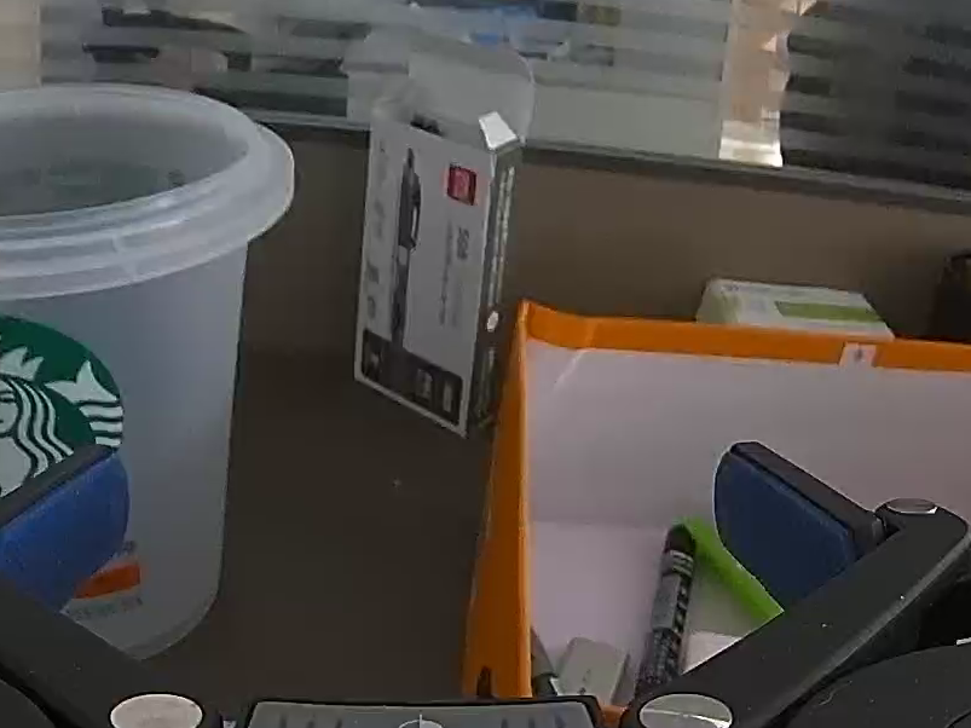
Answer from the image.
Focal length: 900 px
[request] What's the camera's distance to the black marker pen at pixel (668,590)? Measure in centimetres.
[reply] Its depth is about 31.8 centimetres.
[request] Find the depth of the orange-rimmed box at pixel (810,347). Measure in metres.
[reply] 0.334 metres or so.
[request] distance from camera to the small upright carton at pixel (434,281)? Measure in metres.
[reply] Roughly 0.421 metres from the viewpoint.
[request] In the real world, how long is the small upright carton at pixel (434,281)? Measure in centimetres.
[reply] Around 18.2 centimetres long.
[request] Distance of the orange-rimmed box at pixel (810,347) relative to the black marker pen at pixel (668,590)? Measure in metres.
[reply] Best guess: 0.110 metres.
